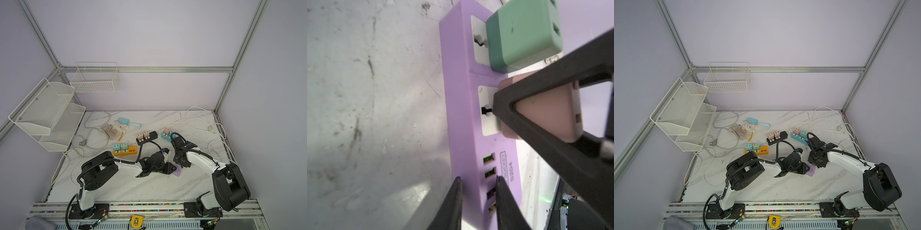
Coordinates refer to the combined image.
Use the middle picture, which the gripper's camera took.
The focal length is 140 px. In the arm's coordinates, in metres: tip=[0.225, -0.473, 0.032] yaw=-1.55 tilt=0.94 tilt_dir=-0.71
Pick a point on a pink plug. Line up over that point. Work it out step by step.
Pink plug: at (546, 115)
Going straight down, the gripper lands at: (479, 186)
Error right in the image ≈ 0.010 m
Error up in the image ≈ 0.043 m
Image right, in the arm's axes = (cos(yaw), sin(yaw)) = (cos(-1.55), sin(-1.55)) = (0.021, -1.000)
Image up, in the arm's axes = (-sin(yaw), cos(yaw)) = (1.000, 0.021)
Move = error right · image right + error up · image up = 0.010 · (0.021, -1.000) + 0.043 · (1.000, 0.021) = (0.043, -0.009) m
New position = tip + move = (0.225, -0.473) + (0.043, -0.009) = (0.268, -0.482) m
Length of the move = √(0.043² + (-0.009)²) = 0.044 m
Already lined up (within 0.02 m)? 0.044 ≥ 0.02, so no
